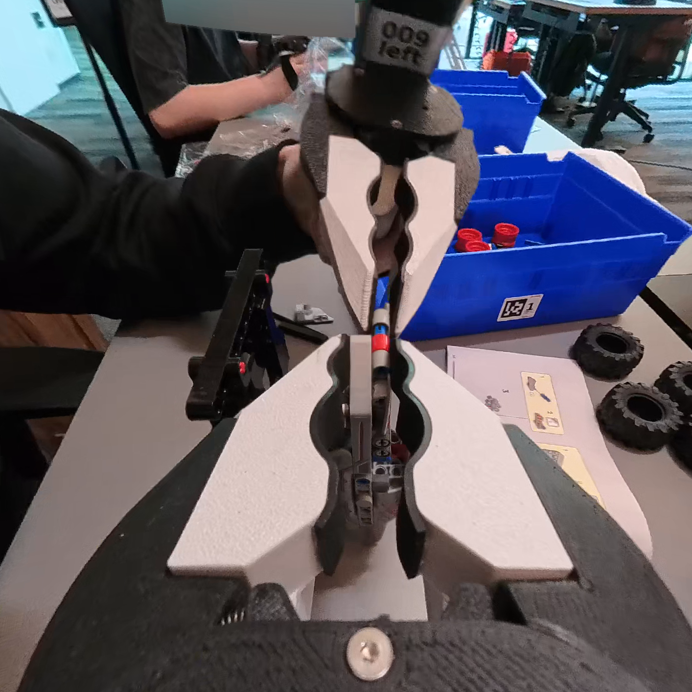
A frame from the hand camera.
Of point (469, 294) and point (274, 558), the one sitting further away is point (469, 294).
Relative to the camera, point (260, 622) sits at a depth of 0.051 m.
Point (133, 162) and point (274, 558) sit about 2.184 m from each other.
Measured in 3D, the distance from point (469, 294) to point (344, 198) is 0.213 m.
